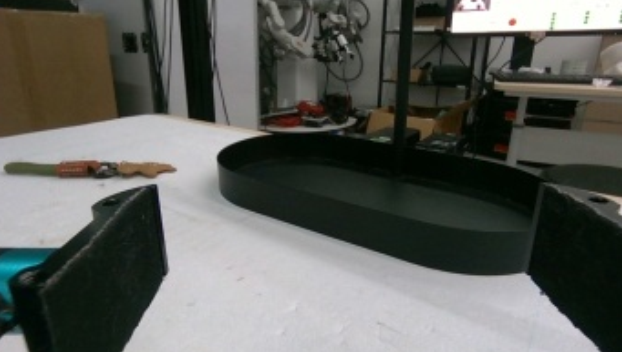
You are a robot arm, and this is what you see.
Compute the depth of pixel [115, 126] in camera coordinates. [inches] Answer in JSON.
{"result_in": 24.9}
What's the straight distance from pixel [115, 126] over to pixel [416, 33] (inches)? Answer in JSON.
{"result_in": 116.8}
Give the 3D distance separating pixel [342, 343] and pixel [345, 73]. [inches] Answer in JSON.
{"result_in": 140.9}
Which is closer to where the photo was taken from, pixel [19, 143] or pixel [345, 73]? Answer in JSON.
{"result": "pixel [19, 143]"}
How far does the camera sit from pixel [55, 17] (inches)? Answer in JSON.
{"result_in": 68.0}
